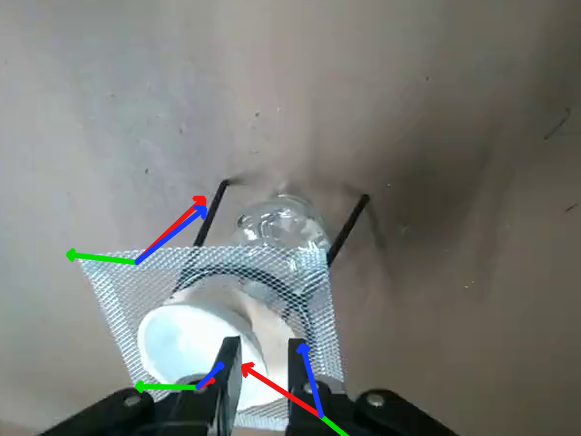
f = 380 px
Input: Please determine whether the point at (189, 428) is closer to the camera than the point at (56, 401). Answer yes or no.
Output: Yes.
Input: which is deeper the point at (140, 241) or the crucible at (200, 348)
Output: The point at (140, 241).
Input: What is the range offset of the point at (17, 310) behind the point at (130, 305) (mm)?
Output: 236 millimetres.
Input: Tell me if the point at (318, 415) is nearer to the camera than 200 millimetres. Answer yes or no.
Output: Yes.
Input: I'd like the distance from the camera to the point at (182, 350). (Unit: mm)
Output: 167 millimetres.
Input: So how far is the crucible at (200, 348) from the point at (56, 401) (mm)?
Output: 465 millimetres.
